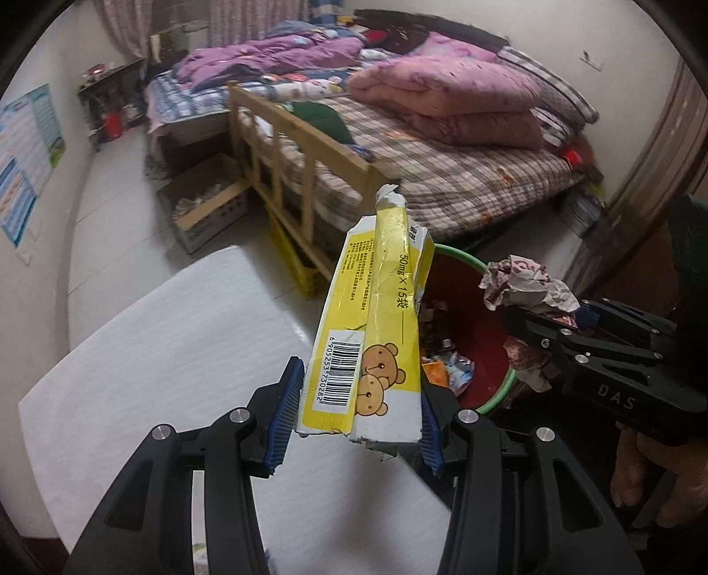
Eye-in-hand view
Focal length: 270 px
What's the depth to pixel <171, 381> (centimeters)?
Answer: 25.4 centimeters
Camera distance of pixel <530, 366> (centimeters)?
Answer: 13.6 centimeters
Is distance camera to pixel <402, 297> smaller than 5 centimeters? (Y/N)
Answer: N
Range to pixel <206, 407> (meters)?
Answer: 0.248 meters
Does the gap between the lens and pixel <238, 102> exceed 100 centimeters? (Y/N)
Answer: N
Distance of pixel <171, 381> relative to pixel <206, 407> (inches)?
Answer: 2.3 inches
